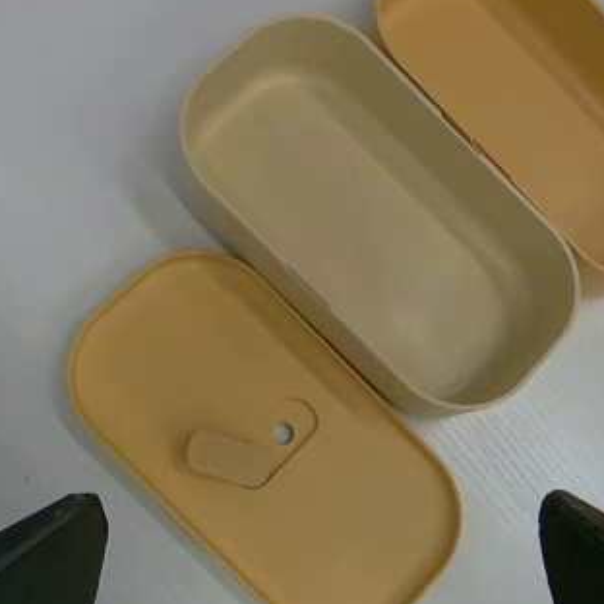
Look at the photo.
Question: Is the tan lid at <204, 380>'s width under 3.1 inches?
Answer: No.

Question: Along its longest axis, how long is the tan lid at <204, 380>? Reply in plain English.
Answer: Measured along its longest side, the tan lid at <204, 380> is about 7.3 inches.

Question: Let me know the depth of the tan lid at <204, 380>. Reply in plain English.
Answer: The tan lid at <204, 380> sits 13.0 inches from the camera.

